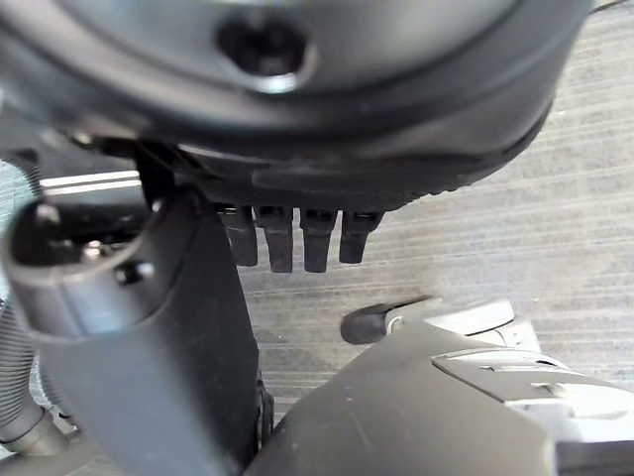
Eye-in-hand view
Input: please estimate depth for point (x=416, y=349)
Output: 14.4 cm.
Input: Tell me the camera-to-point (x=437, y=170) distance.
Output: 6.4 cm.
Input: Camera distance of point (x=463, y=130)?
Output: 5.7 cm.
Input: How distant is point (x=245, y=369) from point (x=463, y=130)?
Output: 6.8 cm.
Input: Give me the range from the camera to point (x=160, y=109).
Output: 4.6 cm.
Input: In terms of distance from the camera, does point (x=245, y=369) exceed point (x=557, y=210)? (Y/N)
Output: N.
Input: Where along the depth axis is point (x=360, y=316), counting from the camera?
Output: 57.6 cm.
